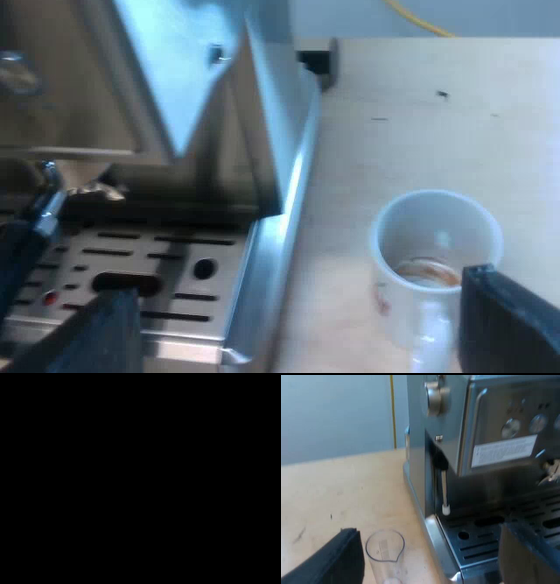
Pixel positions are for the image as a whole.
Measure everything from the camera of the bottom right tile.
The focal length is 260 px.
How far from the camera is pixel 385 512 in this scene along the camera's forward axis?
0.542m

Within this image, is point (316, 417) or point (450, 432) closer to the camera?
point (450, 432)

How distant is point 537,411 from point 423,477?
21.2 cm

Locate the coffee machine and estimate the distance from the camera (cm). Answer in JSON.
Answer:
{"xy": [455, 440], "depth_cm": 26.6}

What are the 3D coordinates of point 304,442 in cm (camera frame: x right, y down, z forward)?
(-45.1, -16.5, 100.9)

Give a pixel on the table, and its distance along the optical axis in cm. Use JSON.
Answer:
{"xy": [333, 489], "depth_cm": 59.4}

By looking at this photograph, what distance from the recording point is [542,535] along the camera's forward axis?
43.2cm

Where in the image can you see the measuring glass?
(384, 551)

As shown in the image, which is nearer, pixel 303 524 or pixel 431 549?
pixel 431 549

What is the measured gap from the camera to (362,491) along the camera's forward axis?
587 mm

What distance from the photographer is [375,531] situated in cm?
50.6

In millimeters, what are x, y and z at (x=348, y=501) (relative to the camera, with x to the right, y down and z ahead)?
(-161, 33, 564)

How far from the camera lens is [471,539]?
0.423 meters

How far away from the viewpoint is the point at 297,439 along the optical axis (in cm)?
99.1

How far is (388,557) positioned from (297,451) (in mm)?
745

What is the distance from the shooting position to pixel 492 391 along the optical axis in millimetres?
222

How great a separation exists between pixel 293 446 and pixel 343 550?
3.393 feet

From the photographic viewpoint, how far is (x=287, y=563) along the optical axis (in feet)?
1.485

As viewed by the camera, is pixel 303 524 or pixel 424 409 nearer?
pixel 424 409
